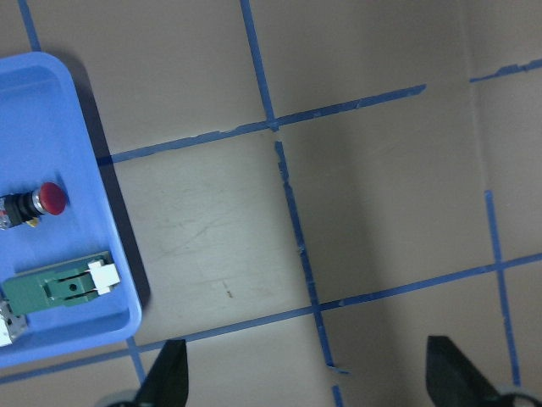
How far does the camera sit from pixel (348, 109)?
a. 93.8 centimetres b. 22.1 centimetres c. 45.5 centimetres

c. 45.5 centimetres

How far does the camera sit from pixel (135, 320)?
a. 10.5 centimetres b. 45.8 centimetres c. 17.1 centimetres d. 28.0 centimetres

b. 45.8 centimetres

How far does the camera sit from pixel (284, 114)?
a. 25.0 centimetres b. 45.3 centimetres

b. 45.3 centimetres

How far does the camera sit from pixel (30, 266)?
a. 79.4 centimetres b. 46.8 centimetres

b. 46.8 centimetres

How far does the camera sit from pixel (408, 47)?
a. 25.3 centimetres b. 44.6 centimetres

b. 44.6 centimetres

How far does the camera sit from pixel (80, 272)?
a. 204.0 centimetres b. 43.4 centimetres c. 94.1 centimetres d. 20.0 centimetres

b. 43.4 centimetres

